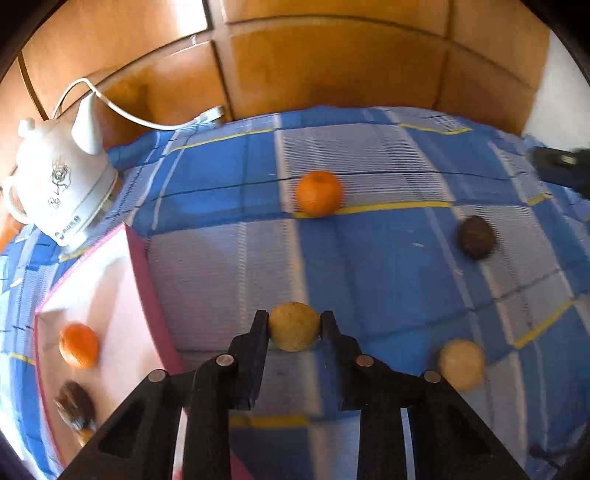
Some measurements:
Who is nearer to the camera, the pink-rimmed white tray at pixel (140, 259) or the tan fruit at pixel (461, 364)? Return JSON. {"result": "tan fruit"}
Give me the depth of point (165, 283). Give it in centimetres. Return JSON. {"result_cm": 16.3}
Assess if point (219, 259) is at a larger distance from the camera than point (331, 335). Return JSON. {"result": true}
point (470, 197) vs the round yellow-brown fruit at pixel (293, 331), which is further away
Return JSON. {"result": "point (470, 197)"}
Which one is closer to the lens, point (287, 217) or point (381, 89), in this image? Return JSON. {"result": "point (287, 217)"}
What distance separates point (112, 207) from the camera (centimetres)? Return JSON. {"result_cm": 22.8}
